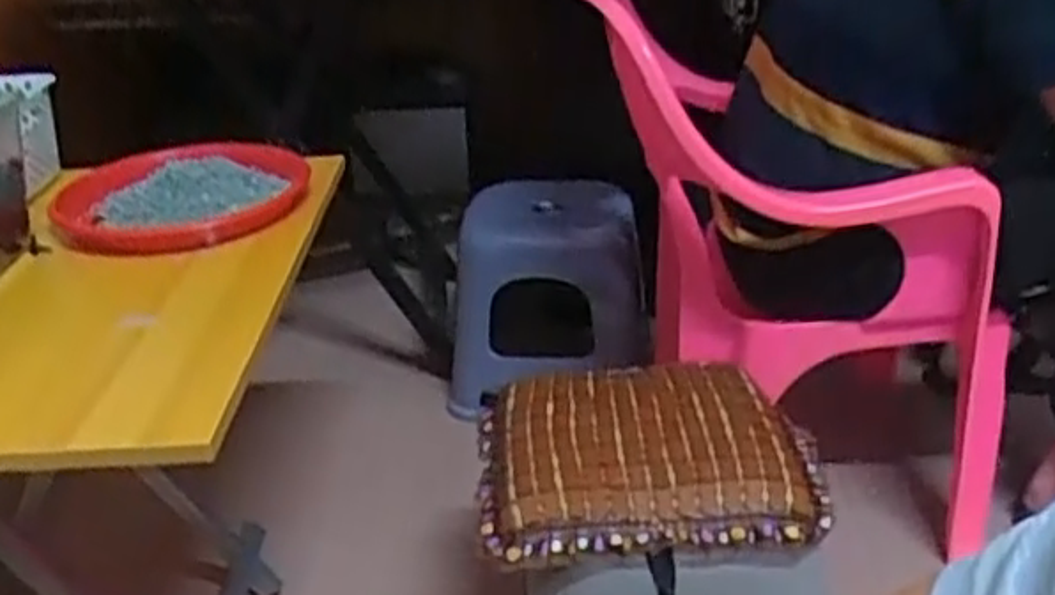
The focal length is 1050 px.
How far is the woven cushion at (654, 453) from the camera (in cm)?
96.8
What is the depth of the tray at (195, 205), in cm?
105.8
